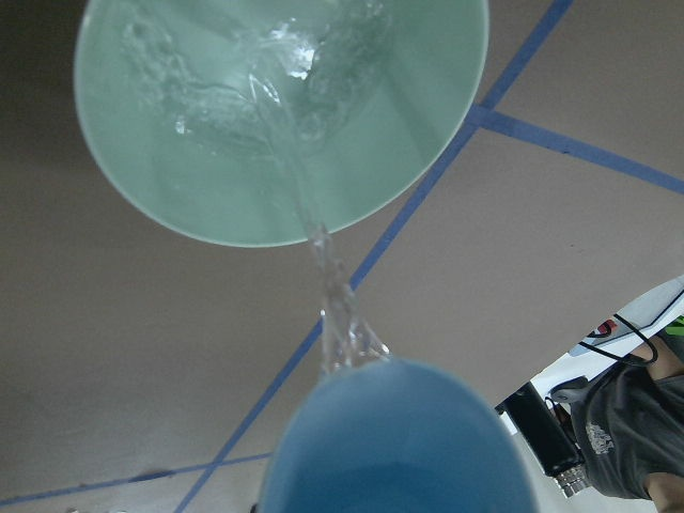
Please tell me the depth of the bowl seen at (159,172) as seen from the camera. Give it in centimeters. 16.3 centimeters
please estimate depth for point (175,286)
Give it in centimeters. 25.1 centimeters
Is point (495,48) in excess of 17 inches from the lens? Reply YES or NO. NO
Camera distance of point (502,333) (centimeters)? 47.1 centimeters
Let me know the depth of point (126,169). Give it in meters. 0.144 meters
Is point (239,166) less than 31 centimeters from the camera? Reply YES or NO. YES
